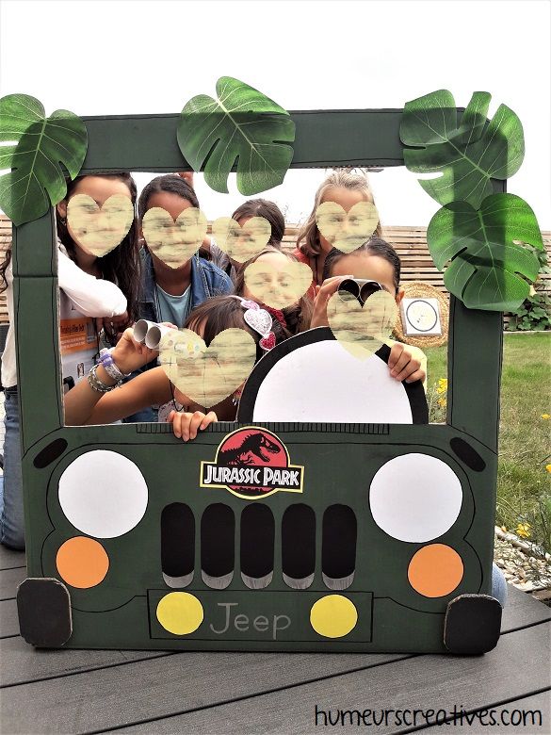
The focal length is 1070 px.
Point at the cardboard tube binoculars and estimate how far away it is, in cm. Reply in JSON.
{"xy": [359, 288], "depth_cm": 209.9}
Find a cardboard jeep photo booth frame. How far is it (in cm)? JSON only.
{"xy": [262, 472], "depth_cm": 212.5}
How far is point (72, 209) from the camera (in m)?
2.117
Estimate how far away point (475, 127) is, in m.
2.052
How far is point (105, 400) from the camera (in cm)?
219.9
